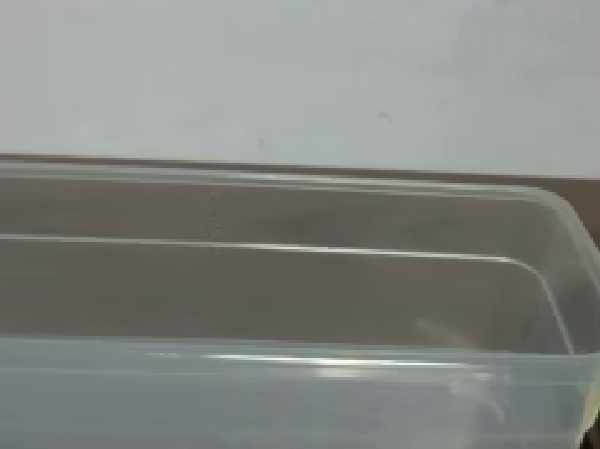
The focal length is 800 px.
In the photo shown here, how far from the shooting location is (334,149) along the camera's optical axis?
610 millimetres

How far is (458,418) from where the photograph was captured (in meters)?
0.25

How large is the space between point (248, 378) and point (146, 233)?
0.14 metres

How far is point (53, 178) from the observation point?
1.164ft

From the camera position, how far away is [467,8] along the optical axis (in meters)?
0.56

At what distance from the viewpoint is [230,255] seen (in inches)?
14.36

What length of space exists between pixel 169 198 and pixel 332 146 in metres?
0.27

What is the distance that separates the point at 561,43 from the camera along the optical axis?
562 millimetres

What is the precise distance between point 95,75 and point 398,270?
33.1 centimetres

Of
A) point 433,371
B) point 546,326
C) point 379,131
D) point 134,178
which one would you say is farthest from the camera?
point 379,131

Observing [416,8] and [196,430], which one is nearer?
[196,430]

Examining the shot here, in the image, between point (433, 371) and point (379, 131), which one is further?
point (379, 131)

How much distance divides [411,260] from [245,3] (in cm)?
28.3

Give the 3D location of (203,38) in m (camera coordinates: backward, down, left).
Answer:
(-0.583, -0.128, 0.065)

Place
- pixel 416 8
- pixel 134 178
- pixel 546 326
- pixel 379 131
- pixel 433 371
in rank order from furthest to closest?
pixel 379 131
pixel 416 8
pixel 134 178
pixel 546 326
pixel 433 371

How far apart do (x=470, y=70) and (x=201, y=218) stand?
0.962 ft

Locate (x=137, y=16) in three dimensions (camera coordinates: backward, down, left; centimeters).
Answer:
(-58.1, -14.1, 10.9)

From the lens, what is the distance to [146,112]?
61.1 cm

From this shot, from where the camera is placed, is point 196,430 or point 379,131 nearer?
point 196,430

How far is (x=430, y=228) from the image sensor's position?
349 millimetres

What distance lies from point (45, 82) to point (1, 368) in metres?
0.40

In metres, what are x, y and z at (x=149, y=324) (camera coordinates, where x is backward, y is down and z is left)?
(-0.386, 0.048, 0.070)

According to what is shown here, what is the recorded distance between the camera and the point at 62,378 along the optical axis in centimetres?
24.8
